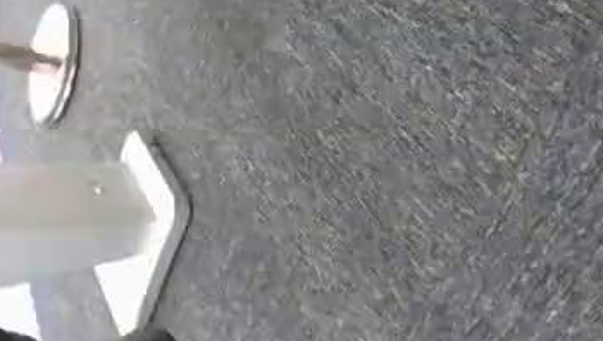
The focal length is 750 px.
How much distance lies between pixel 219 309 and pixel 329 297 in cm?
30.3

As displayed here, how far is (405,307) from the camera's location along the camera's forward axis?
0.856 m

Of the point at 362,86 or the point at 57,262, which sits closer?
the point at 362,86

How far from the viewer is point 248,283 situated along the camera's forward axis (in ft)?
3.773

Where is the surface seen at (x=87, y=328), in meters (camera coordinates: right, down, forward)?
(-0.519, 0.381, 1.762)

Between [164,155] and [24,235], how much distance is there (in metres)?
0.339

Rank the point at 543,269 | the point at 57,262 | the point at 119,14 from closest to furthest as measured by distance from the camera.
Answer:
the point at 543,269, the point at 57,262, the point at 119,14

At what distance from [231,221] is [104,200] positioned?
0.985 feet

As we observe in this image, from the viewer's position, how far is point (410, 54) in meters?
0.902

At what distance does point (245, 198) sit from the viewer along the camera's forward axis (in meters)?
1.185

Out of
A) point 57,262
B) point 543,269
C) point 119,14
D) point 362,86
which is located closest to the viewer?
point 543,269

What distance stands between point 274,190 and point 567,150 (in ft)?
1.649

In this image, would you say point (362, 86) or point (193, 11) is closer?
point (362, 86)

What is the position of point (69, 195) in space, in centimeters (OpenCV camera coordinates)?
(-42.6, 4.6, 134.4)

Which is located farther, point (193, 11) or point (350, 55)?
point (193, 11)

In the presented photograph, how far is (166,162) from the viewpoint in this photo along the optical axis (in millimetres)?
1434

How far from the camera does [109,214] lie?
4.392ft

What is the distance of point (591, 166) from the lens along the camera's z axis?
0.685 metres

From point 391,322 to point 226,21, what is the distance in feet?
2.186

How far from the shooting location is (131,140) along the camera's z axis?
1.526 metres

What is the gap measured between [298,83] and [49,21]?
4.660 ft

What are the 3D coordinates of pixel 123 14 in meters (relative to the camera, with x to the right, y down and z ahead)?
(-0.425, -0.369, 1.757)

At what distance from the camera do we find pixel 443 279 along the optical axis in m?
0.815
